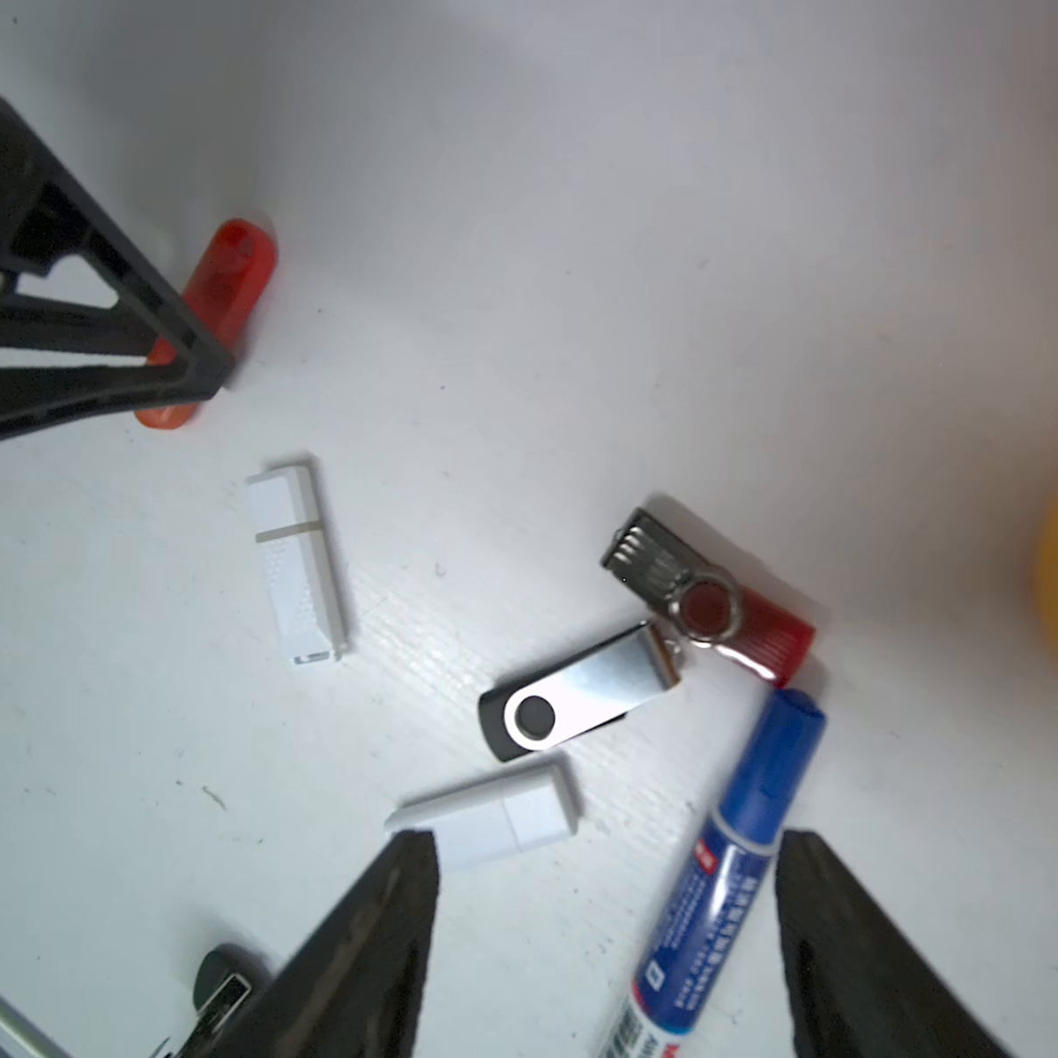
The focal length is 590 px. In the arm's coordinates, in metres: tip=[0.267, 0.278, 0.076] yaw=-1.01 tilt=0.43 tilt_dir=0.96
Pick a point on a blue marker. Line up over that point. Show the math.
Blue marker: at (722, 875)
Where the gripper would land: (632, 717)
Gap right in the picture ~ 0.024 m
Gap up in the picture ~ -0.034 m
Picture right, in the arm's axes = (cos(yaw), sin(yaw)) = (cos(-1.01), sin(-1.01)) = (0.532, -0.847)
Picture up, in the arm's axes = (-sin(yaw), cos(yaw)) = (0.847, 0.532)
Move = gap right * picture right + gap up * picture up = 0.024 * (0.532, -0.847) + (-0.034) * (0.847, 0.532) = (-0.016, -0.038) m
New position = tip + move = (0.267, 0.278) + (-0.016, -0.038) = (0.251, 0.240) m
Distance to move = sqrt((-0.016)**2 + (-0.038)**2) = 0.041 m
Lined up before moving (within 0.02 m)? 0.041 >= 0.02, so no
